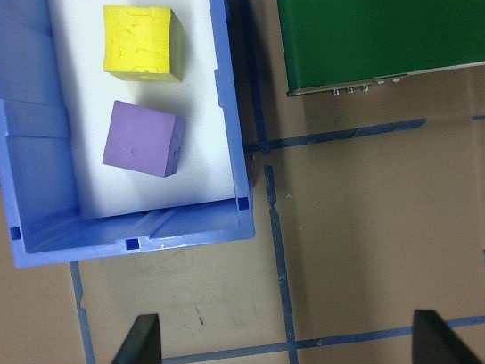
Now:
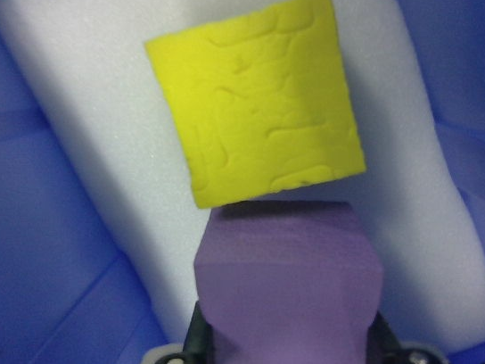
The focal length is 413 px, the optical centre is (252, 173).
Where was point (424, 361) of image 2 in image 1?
on the gripper
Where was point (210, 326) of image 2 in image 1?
on the gripper
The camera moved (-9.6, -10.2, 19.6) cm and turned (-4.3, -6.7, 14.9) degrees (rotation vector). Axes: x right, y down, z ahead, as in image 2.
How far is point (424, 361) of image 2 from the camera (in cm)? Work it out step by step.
Same point in image 1: it moves with the camera, so can't triangulate
Depth ~ 10.8 cm
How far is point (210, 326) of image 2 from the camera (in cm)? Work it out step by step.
Same point in image 1: it moves with the camera, so can't triangulate
Depth ~ 13.2 cm
